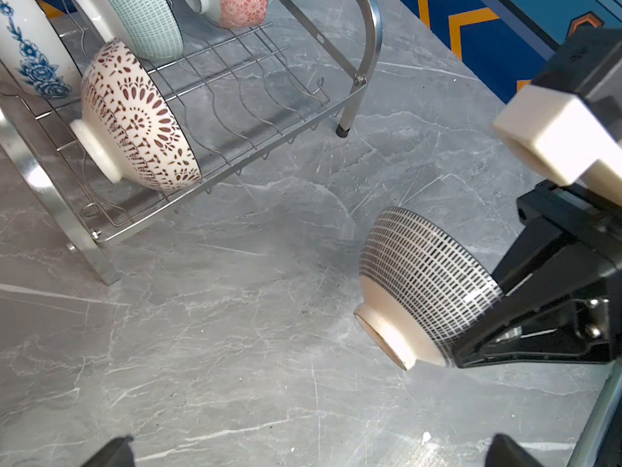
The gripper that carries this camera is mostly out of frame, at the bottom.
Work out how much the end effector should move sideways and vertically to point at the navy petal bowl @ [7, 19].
Approximately 20.9 cm left and 10.8 cm up.
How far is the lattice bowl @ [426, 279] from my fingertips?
About 12.2 cm from the lattice bowl @ [426, 279].
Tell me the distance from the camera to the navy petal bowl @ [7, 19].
Depth: 24.8 cm.
